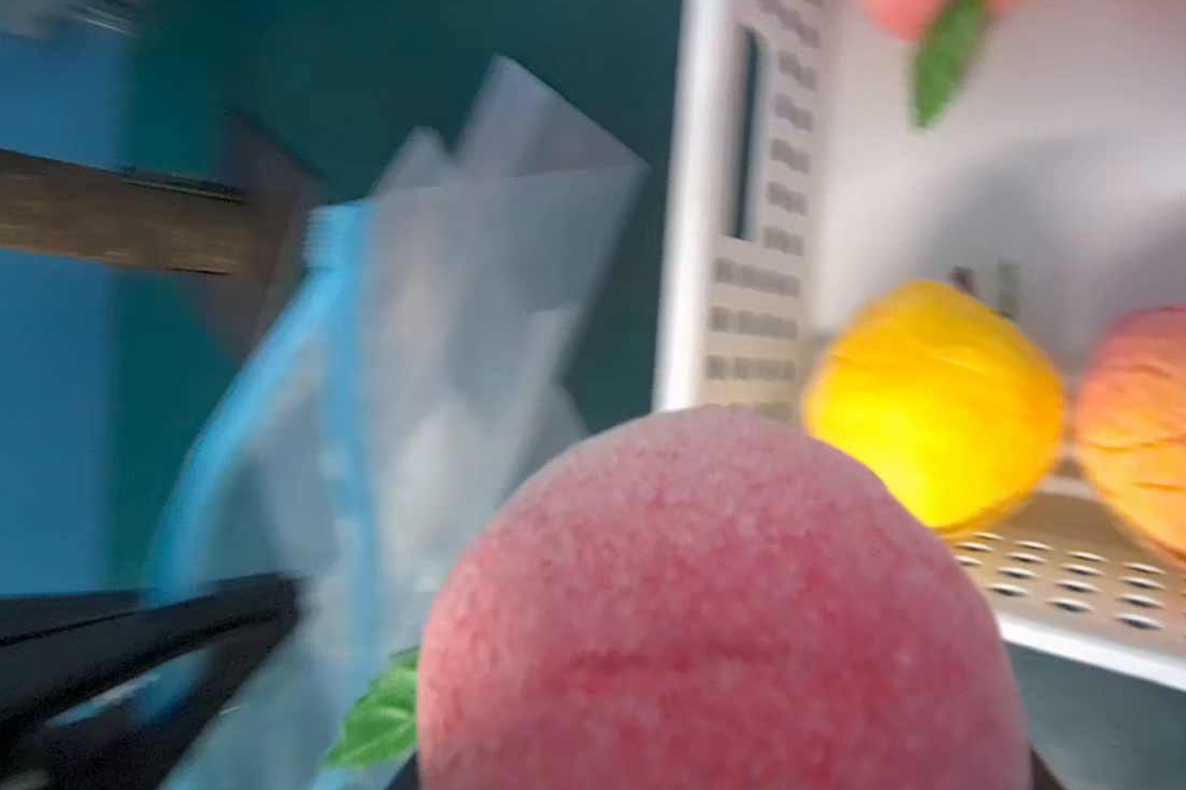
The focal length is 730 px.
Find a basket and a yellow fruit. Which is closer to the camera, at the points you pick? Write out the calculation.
Basket: pixel (1113, 165), depth ≈ 23.6 cm
Yellow fruit: pixel (932, 396), depth ≈ 20.0 cm
Depths: 20.0 < 23.6
Answer: yellow fruit
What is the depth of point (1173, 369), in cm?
17.9
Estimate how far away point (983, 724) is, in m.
0.07
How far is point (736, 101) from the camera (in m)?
0.24
